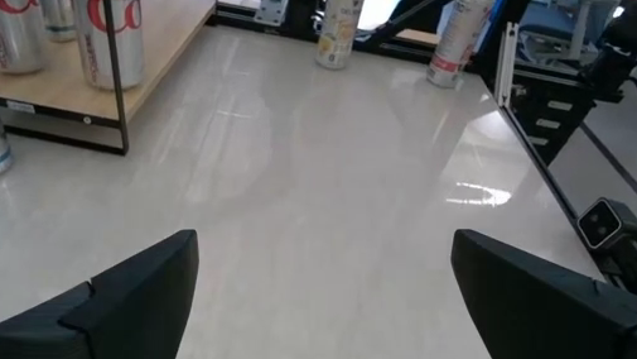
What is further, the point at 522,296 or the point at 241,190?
the point at 241,190

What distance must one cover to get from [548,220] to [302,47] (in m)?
0.52

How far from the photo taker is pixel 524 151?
66.4 cm

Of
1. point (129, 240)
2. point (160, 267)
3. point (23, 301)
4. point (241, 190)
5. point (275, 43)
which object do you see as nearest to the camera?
point (160, 267)

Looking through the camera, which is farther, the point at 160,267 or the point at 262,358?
the point at 262,358

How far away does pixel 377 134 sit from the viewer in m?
0.60

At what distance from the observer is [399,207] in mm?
482

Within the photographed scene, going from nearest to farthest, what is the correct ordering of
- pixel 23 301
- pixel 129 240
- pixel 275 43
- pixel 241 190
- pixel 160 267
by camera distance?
pixel 160 267, pixel 23 301, pixel 129 240, pixel 241 190, pixel 275 43

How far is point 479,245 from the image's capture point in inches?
3.83

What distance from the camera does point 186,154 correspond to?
0.46 meters

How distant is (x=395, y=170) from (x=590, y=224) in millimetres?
231

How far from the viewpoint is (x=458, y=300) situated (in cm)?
39.8

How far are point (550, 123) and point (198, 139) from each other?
0.85m

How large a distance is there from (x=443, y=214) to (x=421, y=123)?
0.687ft

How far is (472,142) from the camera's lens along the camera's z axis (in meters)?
0.65

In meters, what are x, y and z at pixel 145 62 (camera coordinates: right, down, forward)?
(-0.220, -0.148, 0.501)

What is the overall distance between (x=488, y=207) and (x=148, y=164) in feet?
1.35

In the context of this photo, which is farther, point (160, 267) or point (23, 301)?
point (23, 301)

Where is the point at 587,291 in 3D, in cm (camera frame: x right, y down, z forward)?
(4.7, 1.9, 7.4)

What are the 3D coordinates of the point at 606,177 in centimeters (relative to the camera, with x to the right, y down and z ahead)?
(155.7, -1.1, 231.5)

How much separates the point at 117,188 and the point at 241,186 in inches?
4.98

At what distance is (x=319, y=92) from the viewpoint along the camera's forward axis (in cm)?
65.8

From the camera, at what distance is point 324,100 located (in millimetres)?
642
